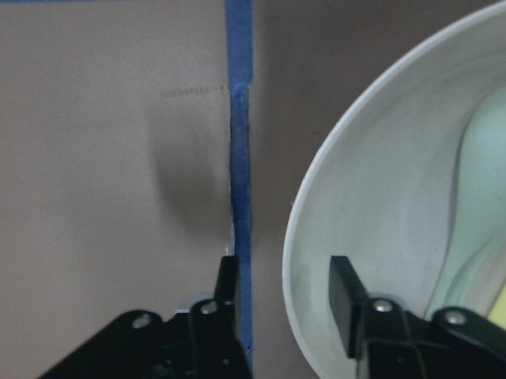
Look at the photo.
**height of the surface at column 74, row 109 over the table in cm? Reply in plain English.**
Its height is 0.0 cm.

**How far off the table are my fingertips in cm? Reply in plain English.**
The drop is 1.9 cm.

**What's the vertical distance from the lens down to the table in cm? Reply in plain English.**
It's 15.4 cm up.

